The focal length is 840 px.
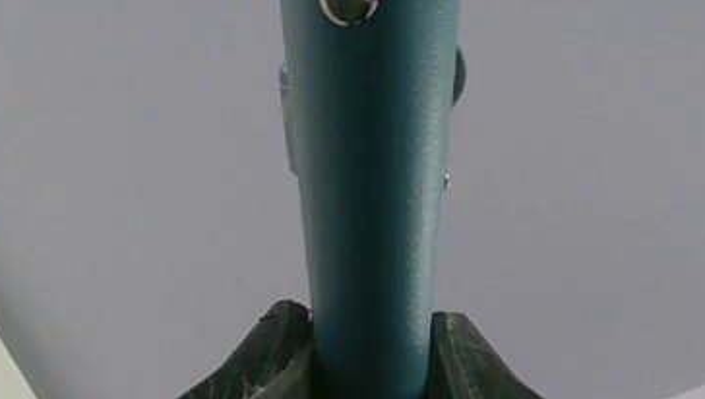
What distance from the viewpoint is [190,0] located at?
706mm

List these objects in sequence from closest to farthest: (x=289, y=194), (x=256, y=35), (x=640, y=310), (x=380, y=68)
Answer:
(x=380, y=68), (x=256, y=35), (x=289, y=194), (x=640, y=310)

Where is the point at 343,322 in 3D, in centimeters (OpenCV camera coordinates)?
(-0.1, 1.6, 10.9)

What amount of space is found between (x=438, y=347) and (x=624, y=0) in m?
0.68

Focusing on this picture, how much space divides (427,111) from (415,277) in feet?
0.07

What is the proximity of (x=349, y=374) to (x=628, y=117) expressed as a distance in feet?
2.31

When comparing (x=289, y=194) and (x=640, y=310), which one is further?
(x=640, y=310)

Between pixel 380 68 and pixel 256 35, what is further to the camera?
pixel 256 35

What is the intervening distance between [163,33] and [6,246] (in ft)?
0.81

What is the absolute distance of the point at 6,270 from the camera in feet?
2.56

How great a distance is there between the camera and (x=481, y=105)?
0.74 meters

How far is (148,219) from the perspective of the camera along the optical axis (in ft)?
2.54

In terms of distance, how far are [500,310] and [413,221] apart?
74.5cm

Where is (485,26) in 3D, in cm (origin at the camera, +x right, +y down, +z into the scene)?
(11.6, -15.0, 72.0)

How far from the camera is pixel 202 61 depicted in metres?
0.72

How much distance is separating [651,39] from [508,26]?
0.13m

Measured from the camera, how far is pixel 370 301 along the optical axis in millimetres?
107

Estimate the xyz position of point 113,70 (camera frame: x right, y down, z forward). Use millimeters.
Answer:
(-203, -110, 722)

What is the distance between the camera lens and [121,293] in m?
0.80

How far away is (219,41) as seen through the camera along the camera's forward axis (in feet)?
2.36

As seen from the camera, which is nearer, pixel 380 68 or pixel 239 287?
pixel 380 68

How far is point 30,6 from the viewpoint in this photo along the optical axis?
0.70m

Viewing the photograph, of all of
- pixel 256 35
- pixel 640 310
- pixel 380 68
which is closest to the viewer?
pixel 380 68
